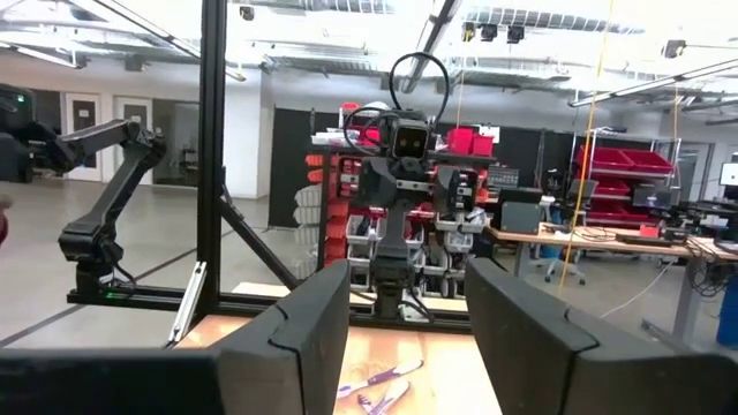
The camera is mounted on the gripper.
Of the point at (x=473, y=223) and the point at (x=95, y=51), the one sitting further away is the point at (x=95, y=51).
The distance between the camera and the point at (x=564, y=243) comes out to 2.18 meters.
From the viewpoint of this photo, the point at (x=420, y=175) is 0.49 meters away.
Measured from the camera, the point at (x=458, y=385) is 0.57 meters away.
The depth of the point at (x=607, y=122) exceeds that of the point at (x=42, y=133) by 4.41 meters.
